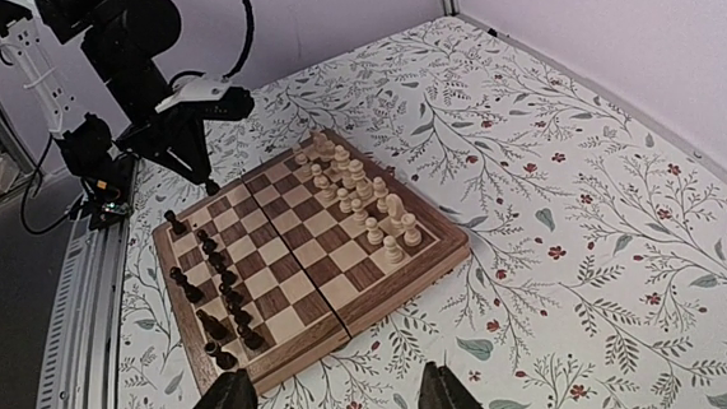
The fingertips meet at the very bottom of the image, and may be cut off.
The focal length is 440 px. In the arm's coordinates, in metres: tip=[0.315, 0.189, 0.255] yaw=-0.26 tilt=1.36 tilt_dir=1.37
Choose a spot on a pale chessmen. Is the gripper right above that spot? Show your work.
Pale chessmen: at (411, 238)
Where the gripper would land: below the image
Error right in the image ≈ 0.021 m
Error up in the image ≈ 0.239 m
Image right, in the arm's axes = (cos(yaw), sin(yaw)) = (cos(-0.26), sin(-0.26)) = (0.966, -0.257)
Image up, in the arm's axes = (-sin(yaw), cos(yaw)) = (0.257, 0.966)
Move = error right * image right + error up * image up = 0.021 * (0.966, -0.257) + 0.239 * (0.257, 0.966) = (0.082, 0.225) m
New position = tip + move = (0.315, 0.189) + (0.082, 0.225) = (0.397, 0.414) m
Distance to move = sqrt(0.082^2 + 0.225^2) = 0.239 m
Lined up (within 0.02 m)? 0.239 >= 0.02, so no
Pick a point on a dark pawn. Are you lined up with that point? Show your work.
Dark pawn: at (225, 361)
Where the gripper would land: below the image
Error right in the image ≈ -0.158 m
Error up in the image ≈ 0.134 m
Image right, in the arm's axes = (cos(yaw), sin(yaw)) = (cos(-0.26), sin(-0.26)) = (0.966, -0.257)
Image up, in the arm's axes = (-sin(yaw), cos(yaw)) = (0.257, 0.966)
Move = error right * image right + error up * image up = -0.158 * (0.966, -0.257) + 0.134 * (0.257, 0.966) = (-0.118, 0.170) m
New position = tip + move = (0.315, 0.189) + (-0.118, 0.170) = (0.197, 0.359) m
Distance to move = sqrt((-0.118)^2 + 0.170^2) = 0.207 m
Lined up (within 0.02 m)? 0.207 >= 0.02, so no
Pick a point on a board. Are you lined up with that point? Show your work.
Board: at (316, 284)
Where the gripper would land: below the image
Error right in the image ≈ -0.076 m
Error up in the image ≈ 0.211 m
Image right, in the arm's axes = (cos(yaw), sin(yaw)) = (cos(-0.26), sin(-0.26)) = (0.966, -0.257)
Image up, in the arm's axes = (-sin(yaw), cos(yaw)) = (0.257, 0.966)
Move = error right * image right + error up * image up = -0.076 * (0.966, -0.257) + 0.211 * (0.257, 0.966) = (-0.019, 0.223) m
New position = tip + move = (0.315, 0.189) + (-0.019, 0.223) = (0.296, 0.412) m
Distance to move = sqrt((-0.019)^2 + 0.223^2) = 0.224 m
Lined up (within 0.02 m)? 0.224 >= 0.02, so no
